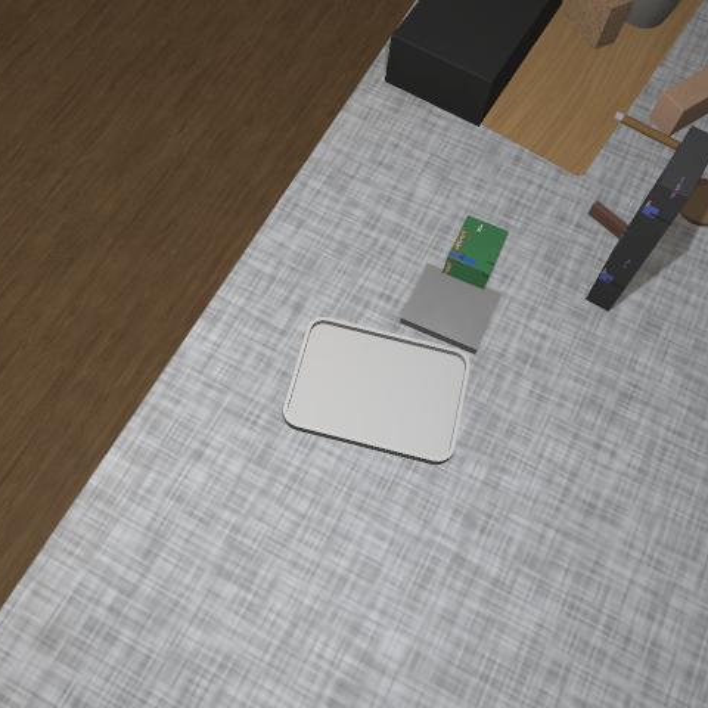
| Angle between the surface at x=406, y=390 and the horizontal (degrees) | 0 deg |
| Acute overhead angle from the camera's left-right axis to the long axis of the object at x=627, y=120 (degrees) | 32 deg |
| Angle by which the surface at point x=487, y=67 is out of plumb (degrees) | 90 deg |
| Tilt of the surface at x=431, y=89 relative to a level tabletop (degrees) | 90 deg |
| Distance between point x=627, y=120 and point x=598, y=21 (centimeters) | 14.2 cm |
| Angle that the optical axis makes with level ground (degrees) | 63 deg |
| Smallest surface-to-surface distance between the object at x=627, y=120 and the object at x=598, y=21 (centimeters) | 11.0 cm |
